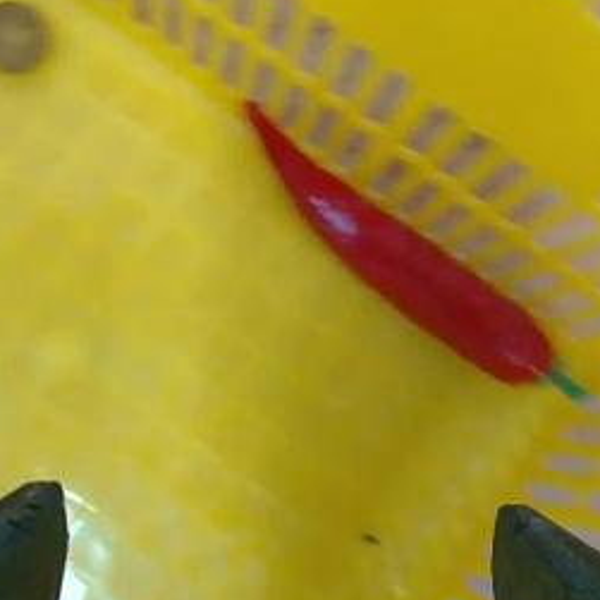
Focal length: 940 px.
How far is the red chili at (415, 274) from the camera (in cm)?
39.0
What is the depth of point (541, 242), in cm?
33.9
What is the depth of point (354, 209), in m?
0.376
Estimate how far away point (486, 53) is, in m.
0.264
